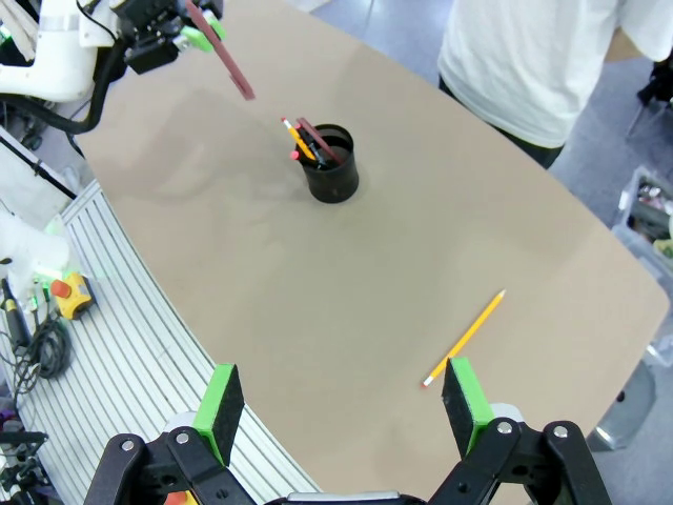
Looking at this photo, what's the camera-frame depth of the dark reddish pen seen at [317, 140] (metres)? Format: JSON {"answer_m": 0.522}
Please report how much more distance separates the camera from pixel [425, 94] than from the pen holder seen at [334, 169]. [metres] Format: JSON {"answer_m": 0.138}
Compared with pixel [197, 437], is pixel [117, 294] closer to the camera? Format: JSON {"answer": false}
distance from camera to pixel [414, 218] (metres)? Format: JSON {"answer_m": 0.572}
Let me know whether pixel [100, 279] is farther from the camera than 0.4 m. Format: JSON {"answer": true}
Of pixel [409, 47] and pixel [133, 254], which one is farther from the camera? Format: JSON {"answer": "pixel [409, 47]"}
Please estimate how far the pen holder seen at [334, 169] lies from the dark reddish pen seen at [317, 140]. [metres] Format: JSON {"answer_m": 0.056}
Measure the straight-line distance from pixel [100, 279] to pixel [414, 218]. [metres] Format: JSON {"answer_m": 0.700}
